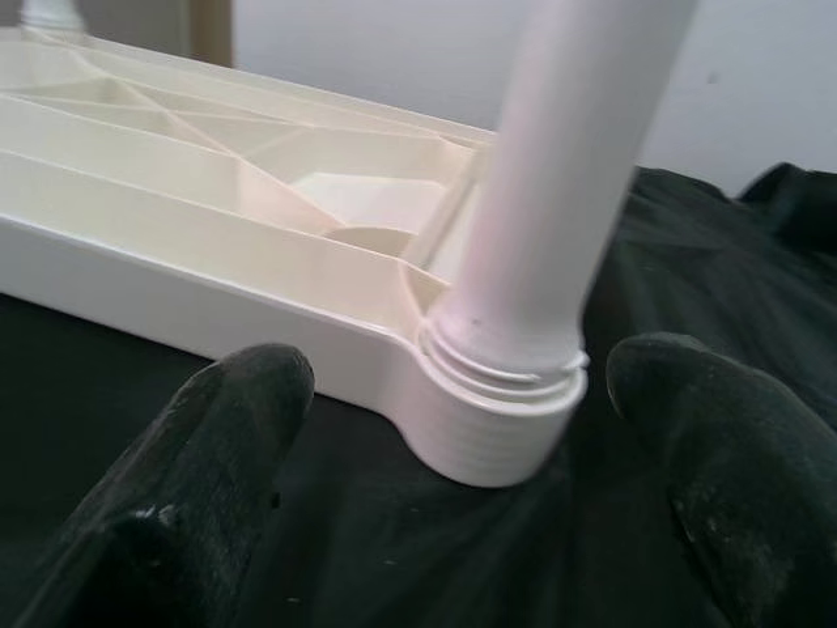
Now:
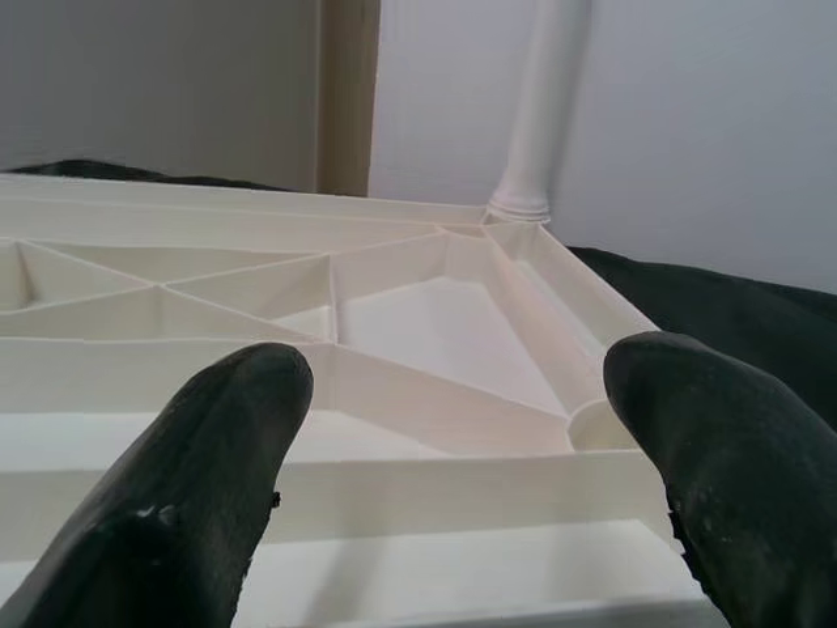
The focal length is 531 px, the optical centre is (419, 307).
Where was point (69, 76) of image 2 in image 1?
out of view
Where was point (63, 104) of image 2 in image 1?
out of view
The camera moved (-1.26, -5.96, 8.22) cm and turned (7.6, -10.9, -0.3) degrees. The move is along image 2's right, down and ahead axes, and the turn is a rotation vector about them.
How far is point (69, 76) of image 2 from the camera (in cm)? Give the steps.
Same point in image 1: out of view, so can't triangulate
Depth: about 84.4 cm
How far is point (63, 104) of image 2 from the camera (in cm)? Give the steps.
Same point in image 1: out of view, so can't triangulate
Depth: about 85.2 cm
